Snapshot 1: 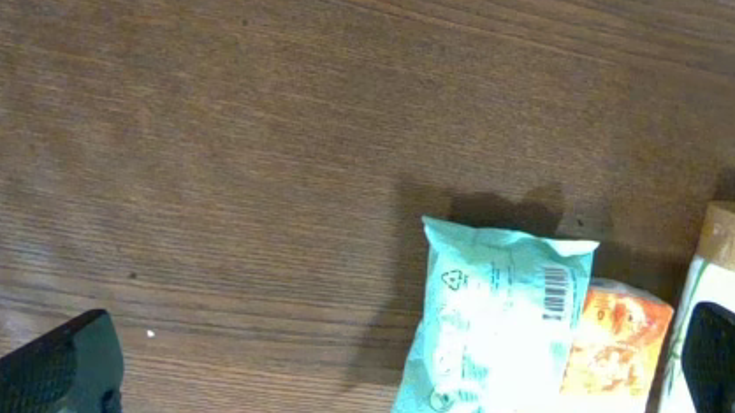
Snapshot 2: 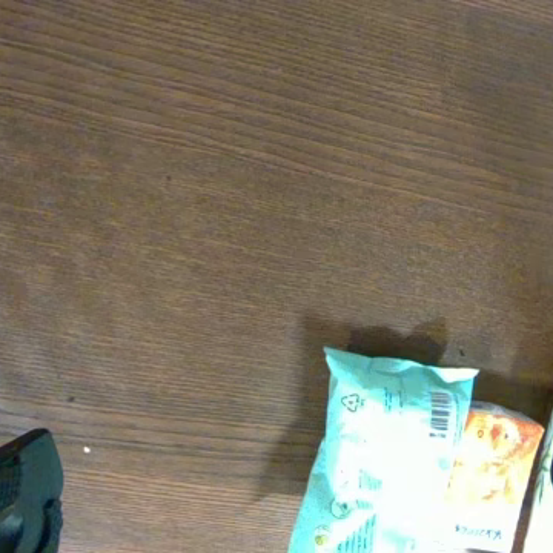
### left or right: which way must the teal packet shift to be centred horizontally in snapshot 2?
Left

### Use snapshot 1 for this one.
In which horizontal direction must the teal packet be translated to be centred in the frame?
Left

